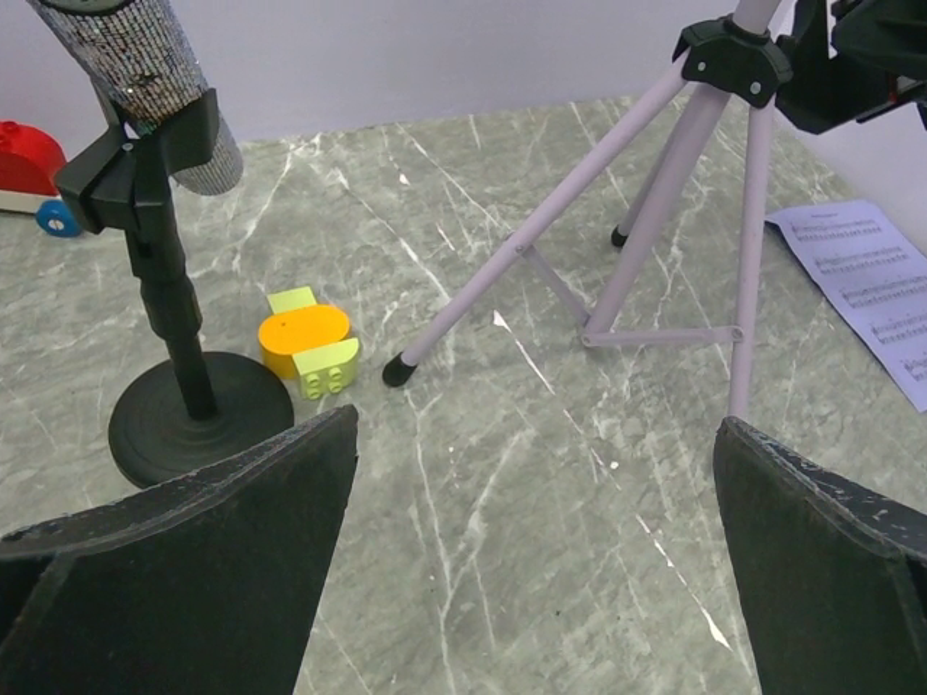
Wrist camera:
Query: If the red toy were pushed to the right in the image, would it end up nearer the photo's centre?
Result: Yes
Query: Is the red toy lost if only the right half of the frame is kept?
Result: Yes
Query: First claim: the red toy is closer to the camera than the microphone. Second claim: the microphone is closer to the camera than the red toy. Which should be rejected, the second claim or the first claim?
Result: The first claim
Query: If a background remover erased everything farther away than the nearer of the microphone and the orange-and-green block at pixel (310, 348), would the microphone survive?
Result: Yes
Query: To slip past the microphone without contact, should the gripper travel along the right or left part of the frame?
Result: Right
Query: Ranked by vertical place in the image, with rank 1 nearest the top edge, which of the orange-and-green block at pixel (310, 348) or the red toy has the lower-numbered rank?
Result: The red toy
